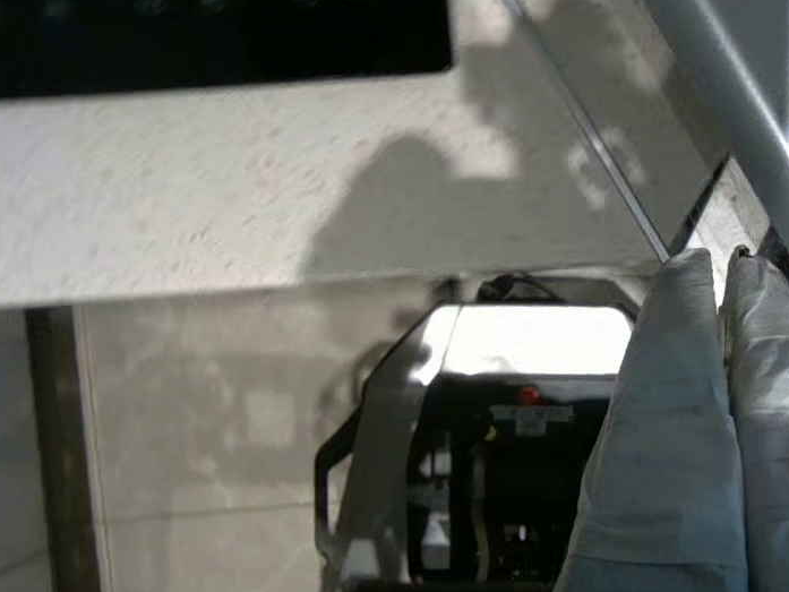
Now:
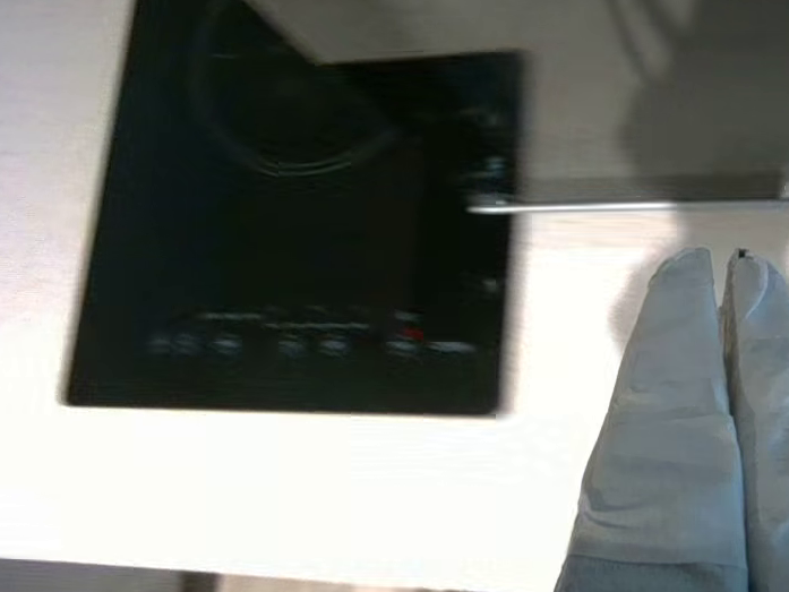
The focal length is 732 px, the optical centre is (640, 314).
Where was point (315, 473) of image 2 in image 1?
[222, 164]
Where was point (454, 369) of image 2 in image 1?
[383, 16]
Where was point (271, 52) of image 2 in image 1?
out of view
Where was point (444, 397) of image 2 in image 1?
[375, 53]
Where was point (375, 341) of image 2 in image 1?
out of view
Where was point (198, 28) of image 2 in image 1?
out of view
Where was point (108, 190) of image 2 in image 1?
out of view
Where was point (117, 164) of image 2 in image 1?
out of view
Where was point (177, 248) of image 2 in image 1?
out of view
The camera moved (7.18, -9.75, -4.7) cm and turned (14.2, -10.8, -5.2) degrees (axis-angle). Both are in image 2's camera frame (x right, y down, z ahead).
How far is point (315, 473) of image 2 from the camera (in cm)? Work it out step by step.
In image 1: (222, 164)
Lens distortion: small
Corrected for the turn = (222, 164) rotated by (-14.2, 10.8, 5.2) degrees = (402, 325)
Parallax in y = 325 - 473 = -148 px
Pixels from centre = 325 - 314 = 11 px
Depth = (focal length * move down - pixels from centre * move ahead) / parallax = (732 * (-9.75) - 11 * (-4.7)) / (-148) = (-7137 - (-51.7)) / (-148) = -7085.3 / (-148) = 47.9 cm
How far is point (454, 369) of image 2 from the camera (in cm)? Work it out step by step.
In image 1: (383, 16)
Lens distortion: small
Corrected for the turn = (383, 16) rotated by (-14.2, 10.8, 5.2) degrees = (559, 206)
Parallax in y = 206 - 369 = -163 px
Pixels from centre = 206 - 314 = -108 px
Depth = (focal length * move down - pixels from centre * move ahead) / parallax = (732 * (-9.75) - (-108) * (-4.7)) / (-163) = (-7137 - 507.6) / (-163) = -7644.6 / (-163) = 46.9 cm
